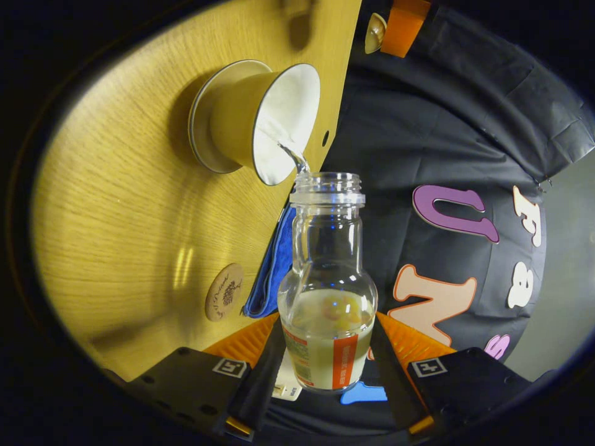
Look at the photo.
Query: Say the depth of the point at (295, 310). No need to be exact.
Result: 10 cm.
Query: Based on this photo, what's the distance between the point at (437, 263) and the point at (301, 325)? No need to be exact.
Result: 58 cm.
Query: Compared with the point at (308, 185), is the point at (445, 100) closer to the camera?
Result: Nope.
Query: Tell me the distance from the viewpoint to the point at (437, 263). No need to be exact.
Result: 49 cm.
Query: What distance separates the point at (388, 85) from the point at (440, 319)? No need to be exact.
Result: 106 cm.
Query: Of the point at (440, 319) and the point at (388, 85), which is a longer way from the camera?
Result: The point at (388, 85).
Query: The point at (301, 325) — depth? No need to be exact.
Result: 10 cm.
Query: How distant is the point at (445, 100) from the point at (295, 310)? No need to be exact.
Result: 102 cm.
